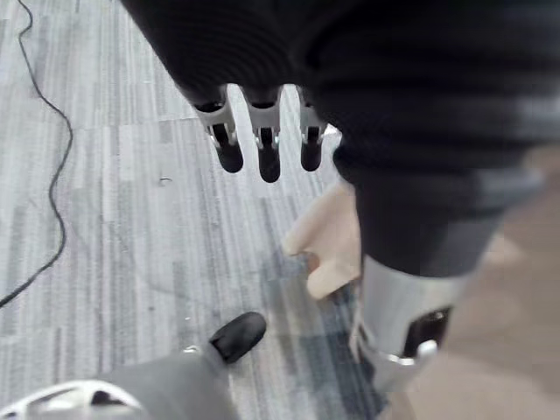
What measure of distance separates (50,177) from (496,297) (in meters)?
0.863

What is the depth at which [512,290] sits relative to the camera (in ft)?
0.486

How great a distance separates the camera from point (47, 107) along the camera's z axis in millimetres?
708

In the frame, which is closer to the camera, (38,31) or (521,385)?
(521,385)

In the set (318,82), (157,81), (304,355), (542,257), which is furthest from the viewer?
(157,81)

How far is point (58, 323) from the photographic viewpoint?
526 millimetres

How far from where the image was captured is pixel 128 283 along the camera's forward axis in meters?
0.575

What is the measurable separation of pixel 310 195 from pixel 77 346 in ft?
1.948

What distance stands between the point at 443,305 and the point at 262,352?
1.844 ft

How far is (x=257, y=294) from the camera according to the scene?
601 millimetres

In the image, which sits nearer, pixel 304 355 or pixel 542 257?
pixel 542 257

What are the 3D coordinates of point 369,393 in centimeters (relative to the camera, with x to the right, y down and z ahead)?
(17.2, 36.8, 55.1)

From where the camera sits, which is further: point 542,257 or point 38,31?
point 38,31

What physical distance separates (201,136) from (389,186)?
74.5 centimetres

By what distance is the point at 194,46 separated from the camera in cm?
6.7

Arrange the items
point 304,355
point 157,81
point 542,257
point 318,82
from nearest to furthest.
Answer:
point 318,82, point 542,257, point 304,355, point 157,81

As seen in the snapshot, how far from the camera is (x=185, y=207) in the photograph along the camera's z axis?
0.653 metres

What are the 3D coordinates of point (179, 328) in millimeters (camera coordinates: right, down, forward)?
(-227, 235, 558)

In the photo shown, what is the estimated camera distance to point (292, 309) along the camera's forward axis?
595mm

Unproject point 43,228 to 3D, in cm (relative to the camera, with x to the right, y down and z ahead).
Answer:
(-54.9, 2.7, 59.1)

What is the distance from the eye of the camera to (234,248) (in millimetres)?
630

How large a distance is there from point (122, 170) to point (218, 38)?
0.731 meters

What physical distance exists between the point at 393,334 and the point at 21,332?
2.388 ft
